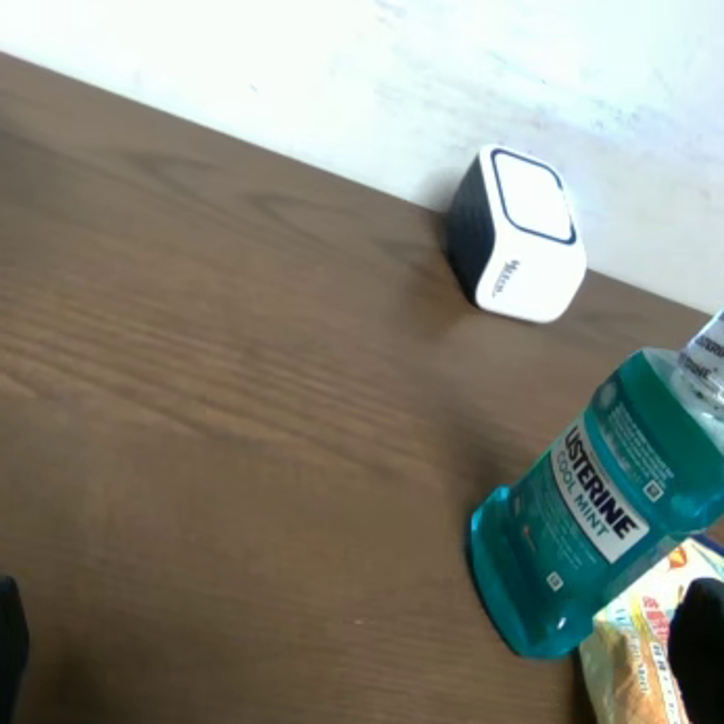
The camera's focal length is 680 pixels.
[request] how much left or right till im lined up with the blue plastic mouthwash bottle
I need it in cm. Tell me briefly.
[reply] Looks like 10.8 centimetres to the right.
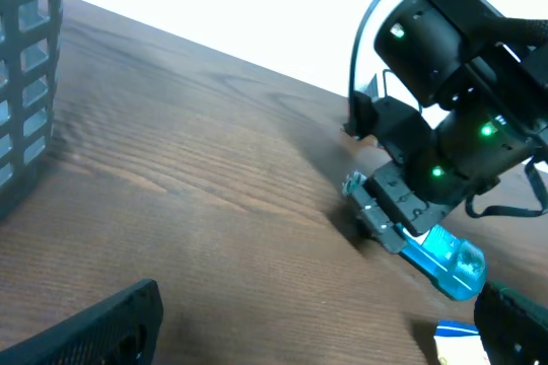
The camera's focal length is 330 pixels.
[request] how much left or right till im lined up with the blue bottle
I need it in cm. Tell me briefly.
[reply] Looks like 12.1 centimetres to the right.
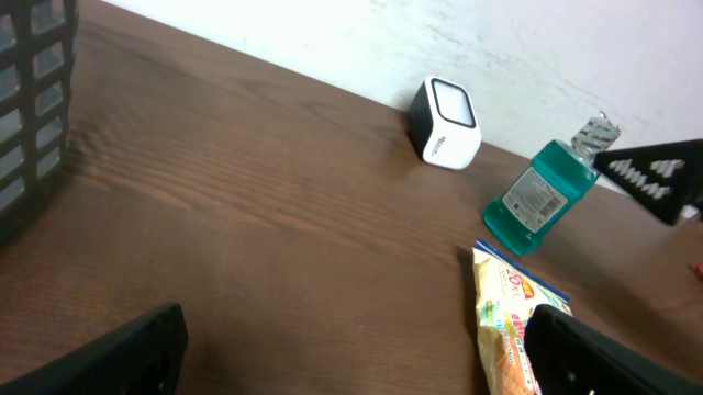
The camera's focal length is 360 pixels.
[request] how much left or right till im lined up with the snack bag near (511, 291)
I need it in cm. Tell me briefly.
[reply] Looks like 14.3 centimetres to the right.
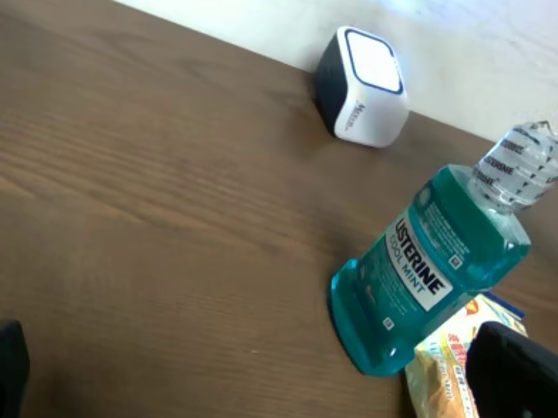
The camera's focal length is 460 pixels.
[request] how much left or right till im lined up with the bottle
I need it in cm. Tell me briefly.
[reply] Looks like 10.8 centimetres to the right.
